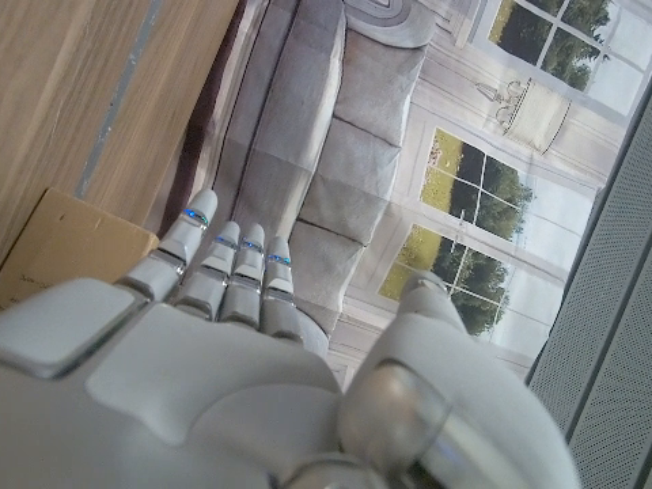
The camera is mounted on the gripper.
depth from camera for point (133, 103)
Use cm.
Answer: 30.0
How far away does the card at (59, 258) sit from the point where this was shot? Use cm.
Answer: 20.4
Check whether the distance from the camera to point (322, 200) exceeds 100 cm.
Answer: No.
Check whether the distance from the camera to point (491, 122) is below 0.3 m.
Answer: No.
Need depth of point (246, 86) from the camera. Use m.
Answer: 0.537
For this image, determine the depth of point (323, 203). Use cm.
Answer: 59.0
